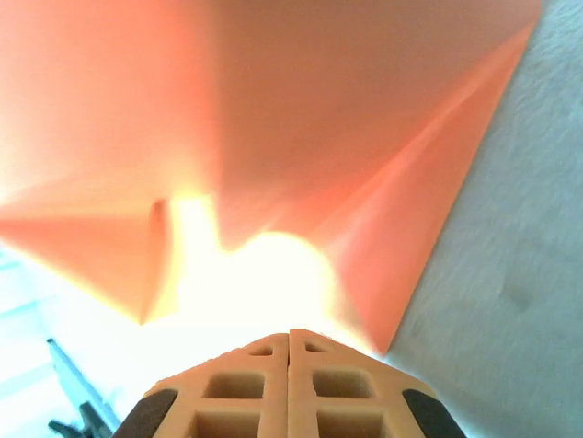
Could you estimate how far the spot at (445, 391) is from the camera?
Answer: 8.3 cm
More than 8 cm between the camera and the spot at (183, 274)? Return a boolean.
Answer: true
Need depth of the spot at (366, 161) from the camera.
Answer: 8.3 cm
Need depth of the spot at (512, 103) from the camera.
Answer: 6.0 cm
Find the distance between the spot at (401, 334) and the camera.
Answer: 8.8 cm
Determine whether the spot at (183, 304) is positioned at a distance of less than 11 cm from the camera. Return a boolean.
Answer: false
